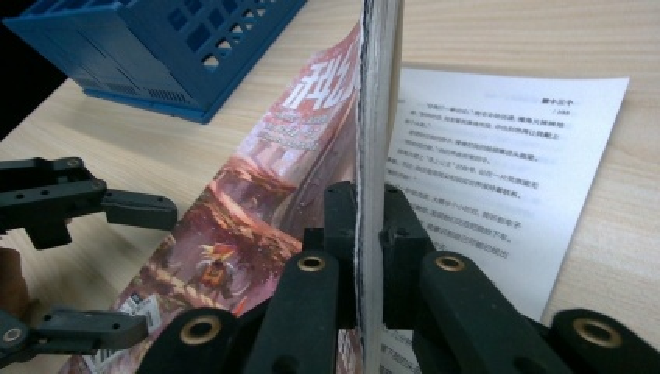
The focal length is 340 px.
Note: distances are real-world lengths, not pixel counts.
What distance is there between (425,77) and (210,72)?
0.160 metres

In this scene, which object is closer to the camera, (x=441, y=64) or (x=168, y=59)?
(x=441, y=64)

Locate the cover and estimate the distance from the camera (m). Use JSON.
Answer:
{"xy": [257, 211], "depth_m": 0.184}

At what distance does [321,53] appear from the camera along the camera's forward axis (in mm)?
258

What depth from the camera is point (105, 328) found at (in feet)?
0.478

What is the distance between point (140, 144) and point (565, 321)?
0.308 metres

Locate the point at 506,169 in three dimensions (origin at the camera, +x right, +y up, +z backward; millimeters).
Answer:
(80, 8, -152)

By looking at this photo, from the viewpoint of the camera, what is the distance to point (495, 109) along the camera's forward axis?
172mm

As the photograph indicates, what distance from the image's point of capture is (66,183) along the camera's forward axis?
0.612 feet

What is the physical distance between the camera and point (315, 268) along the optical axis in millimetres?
70

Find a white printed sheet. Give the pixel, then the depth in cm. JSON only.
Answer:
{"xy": [506, 156], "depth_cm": 15.6}

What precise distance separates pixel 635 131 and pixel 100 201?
0.265 metres

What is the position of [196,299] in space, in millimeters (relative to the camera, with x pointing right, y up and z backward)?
(-66, -56, -168)

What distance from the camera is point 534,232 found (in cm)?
13.3

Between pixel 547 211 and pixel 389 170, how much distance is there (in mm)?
72

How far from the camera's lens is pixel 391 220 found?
8.5 centimetres

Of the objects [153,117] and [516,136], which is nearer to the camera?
[516,136]

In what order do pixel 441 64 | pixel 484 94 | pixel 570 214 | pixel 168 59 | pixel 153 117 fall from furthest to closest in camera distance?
1. pixel 153 117
2. pixel 168 59
3. pixel 441 64
4. pixel 484 94
5. pixel 570 214

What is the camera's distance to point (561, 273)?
12.4cm
